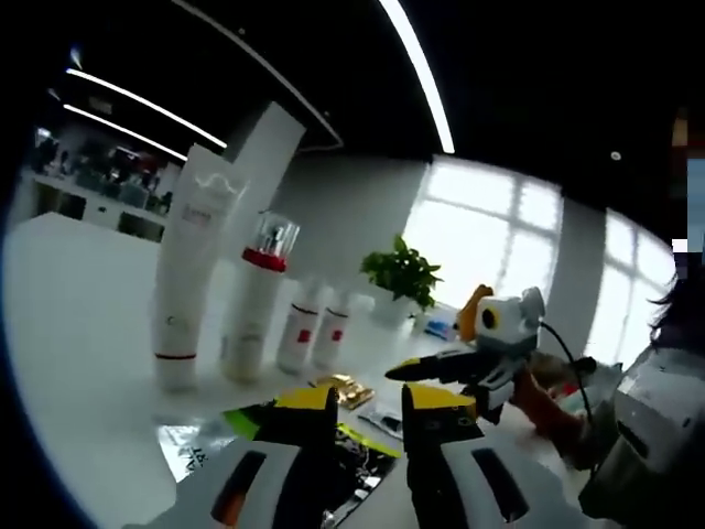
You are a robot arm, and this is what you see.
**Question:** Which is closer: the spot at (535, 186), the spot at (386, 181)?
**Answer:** the spot at (535, 186)

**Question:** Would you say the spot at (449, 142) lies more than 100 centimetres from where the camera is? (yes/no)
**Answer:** yes

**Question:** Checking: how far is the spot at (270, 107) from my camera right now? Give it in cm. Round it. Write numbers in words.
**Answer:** two hundred eighteen centimetres

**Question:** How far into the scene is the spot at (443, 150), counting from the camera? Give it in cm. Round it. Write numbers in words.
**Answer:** two hundred thirty-seven centimetres

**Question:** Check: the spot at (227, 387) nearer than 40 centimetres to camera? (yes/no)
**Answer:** yes

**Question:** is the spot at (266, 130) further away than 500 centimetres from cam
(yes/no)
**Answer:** no

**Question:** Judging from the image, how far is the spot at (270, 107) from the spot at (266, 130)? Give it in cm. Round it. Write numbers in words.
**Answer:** thirty-four centimetres

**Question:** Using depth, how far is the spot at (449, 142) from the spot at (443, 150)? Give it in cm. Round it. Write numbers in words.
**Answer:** twenty-three centimetres

